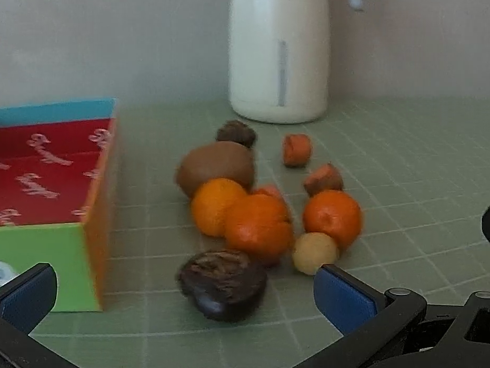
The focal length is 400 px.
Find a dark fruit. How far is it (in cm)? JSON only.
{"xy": [226, 285], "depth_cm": 18.9}
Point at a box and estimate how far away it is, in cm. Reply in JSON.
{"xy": [12, 190], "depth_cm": 33.7}
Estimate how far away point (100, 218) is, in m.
0.222
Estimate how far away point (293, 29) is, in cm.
42.5
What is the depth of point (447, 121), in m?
0.476
